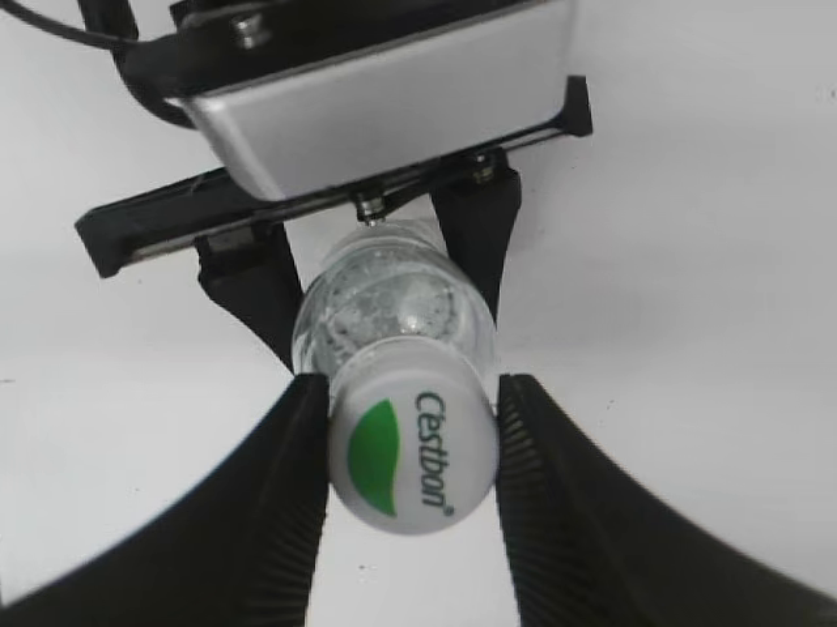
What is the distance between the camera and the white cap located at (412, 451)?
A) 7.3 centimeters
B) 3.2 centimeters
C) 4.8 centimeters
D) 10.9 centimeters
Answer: D
